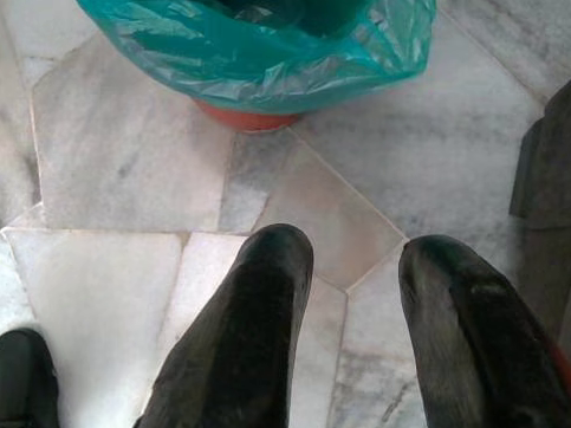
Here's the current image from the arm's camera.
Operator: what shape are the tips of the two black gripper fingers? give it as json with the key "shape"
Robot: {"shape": "rounded"}
Operator: When you look at this photo, can you tell me which of the two, the spot at pixel x=156, y=75 or the pale marble floor tiles @ x=128, y=156, is positioned farther away from the camera that took it?
Robot: pale marble floor tiles @ x=128, y=156
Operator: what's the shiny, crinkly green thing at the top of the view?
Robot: it's a green plastic bag lining a container.
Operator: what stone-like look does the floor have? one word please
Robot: marble
